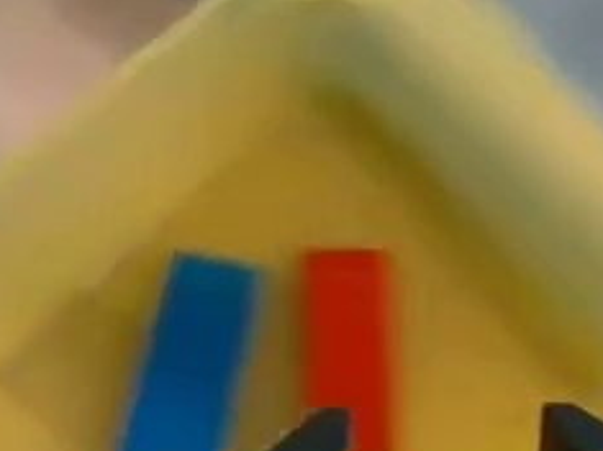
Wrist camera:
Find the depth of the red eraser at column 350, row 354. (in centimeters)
17.8 cm.
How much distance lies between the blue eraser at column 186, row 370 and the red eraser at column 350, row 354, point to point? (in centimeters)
3.5 cm.
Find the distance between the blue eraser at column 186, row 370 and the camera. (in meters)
0.174 m.
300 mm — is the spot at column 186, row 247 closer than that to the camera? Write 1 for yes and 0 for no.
1
